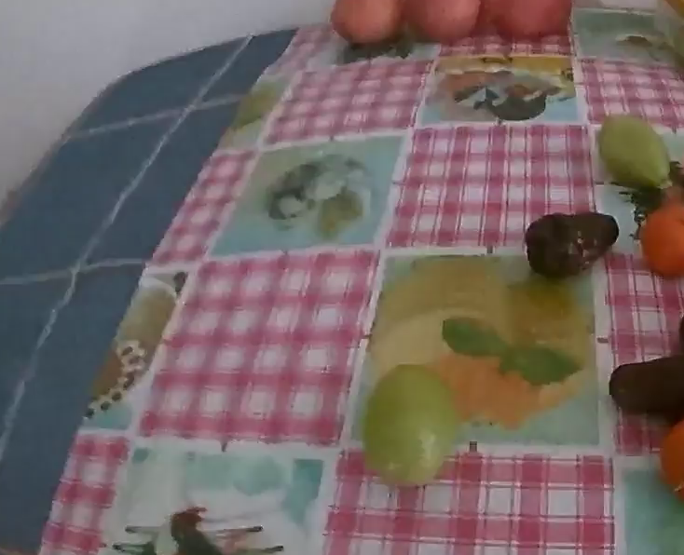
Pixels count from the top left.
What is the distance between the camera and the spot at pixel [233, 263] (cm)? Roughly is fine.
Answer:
37 centimetres
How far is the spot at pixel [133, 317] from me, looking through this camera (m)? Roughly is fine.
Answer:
0.36 metres
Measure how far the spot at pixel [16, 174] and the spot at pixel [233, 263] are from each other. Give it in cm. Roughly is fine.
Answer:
79 centimetres
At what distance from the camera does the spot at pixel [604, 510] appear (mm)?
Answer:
200 millimetres
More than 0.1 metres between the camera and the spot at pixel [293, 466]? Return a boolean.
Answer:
True
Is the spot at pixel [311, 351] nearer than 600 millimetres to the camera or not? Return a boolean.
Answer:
True
